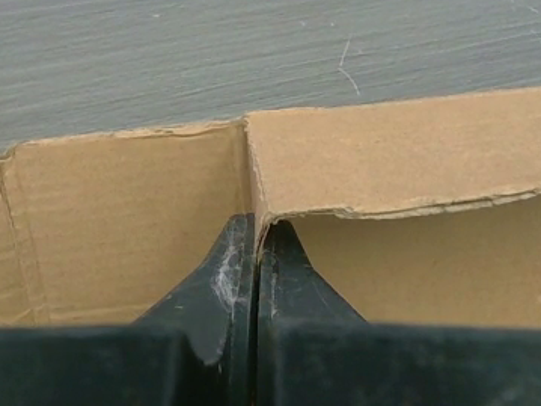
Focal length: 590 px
Which of the box at 501,189 and the grey table at 305,23 is at the greater distance from the camera?
A: the grey table B: the box
=> A
How much more distant than point 350,206 is point 214,189?
A: 49 mm B: 85 mm C: 148 mm
=> A
Can you tell how far point 333,62 is from the camera?
A: 400 mm B: 639 mm C: 250 mm
=> A
Depth of point 516,169 from the viewer?
A: 126 mm B: 183 mm C: 264 mm
=> A
point 466,257 or point 122,82 nearer to camera
A: point 466,257 B: point 122,82
=> A
Depth reading at point 425,305?
A: 183 mm B: 92 mm
=> A
